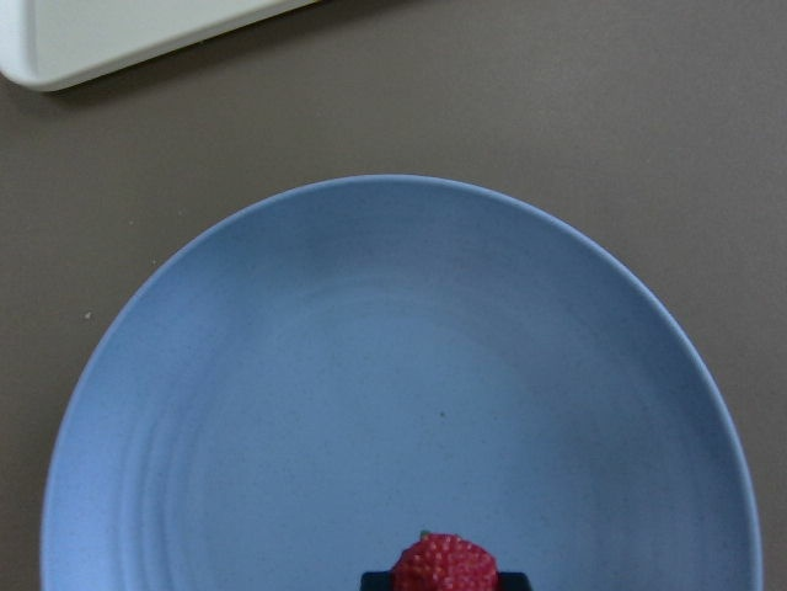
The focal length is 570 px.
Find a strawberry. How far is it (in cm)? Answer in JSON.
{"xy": [445, 565], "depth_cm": 11.5}
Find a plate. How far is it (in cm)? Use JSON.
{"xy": [370, 357], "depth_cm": 21.1}
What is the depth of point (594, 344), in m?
0.188
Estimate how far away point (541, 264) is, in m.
0.191
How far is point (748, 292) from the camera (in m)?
0.197
